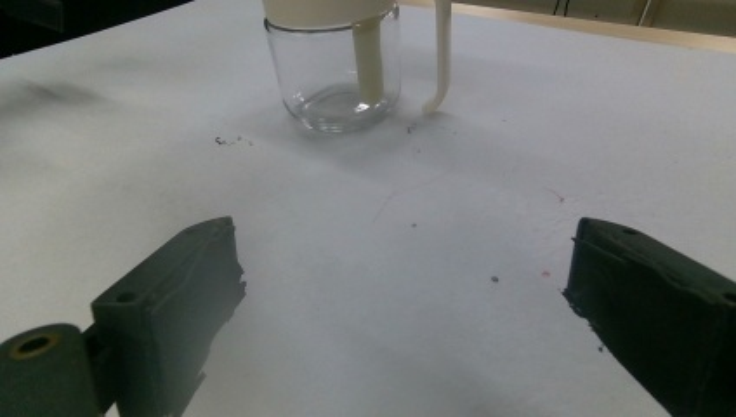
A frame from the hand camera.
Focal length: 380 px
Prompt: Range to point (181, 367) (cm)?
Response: Around 6.6 cm

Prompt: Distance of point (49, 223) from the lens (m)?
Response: Around 0.211 m

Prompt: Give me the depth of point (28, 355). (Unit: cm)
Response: Around 5.1 cm

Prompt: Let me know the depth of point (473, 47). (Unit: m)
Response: Around 0.347 m

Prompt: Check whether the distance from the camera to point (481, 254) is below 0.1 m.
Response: No

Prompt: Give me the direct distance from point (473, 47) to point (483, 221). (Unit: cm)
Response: Around 22.6 cm

